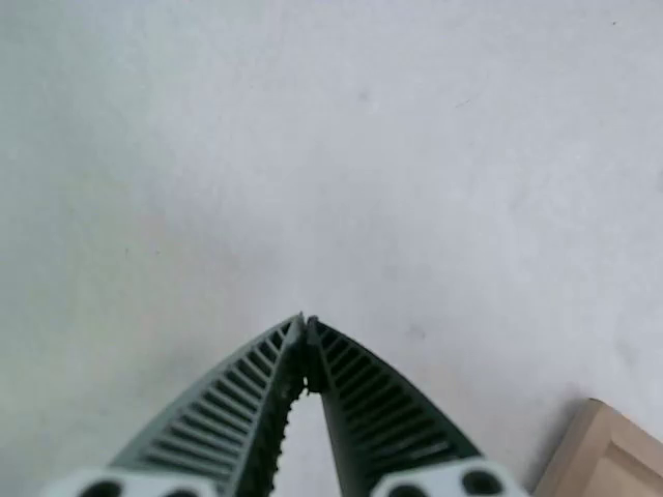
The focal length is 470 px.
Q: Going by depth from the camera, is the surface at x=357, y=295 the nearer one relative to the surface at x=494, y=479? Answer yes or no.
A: No.
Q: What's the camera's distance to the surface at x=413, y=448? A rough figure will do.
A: I'd say 83 millimetres.
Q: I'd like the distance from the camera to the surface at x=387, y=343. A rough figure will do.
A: 156 millimetres.
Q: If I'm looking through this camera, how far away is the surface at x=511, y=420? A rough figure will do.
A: Its depth is about 157 millimetres.
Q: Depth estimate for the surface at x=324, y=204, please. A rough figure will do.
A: It's about 159 millimetres away.
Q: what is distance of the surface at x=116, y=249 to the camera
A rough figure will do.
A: Depth: 150 millimetres.
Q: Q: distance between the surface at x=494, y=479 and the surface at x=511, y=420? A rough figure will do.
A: Around 92 millimetres, point to point.
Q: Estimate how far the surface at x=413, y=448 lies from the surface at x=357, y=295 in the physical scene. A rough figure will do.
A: About 76 millimetres, straight-line.
